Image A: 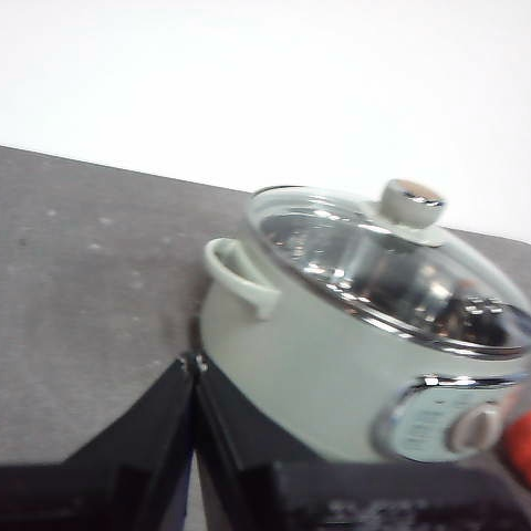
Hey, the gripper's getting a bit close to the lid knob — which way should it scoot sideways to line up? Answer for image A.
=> Right
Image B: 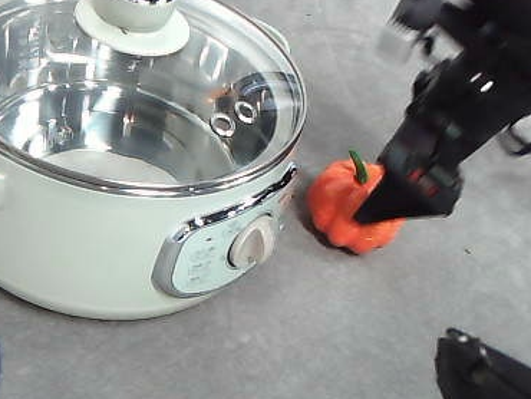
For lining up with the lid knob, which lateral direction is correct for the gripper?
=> Left
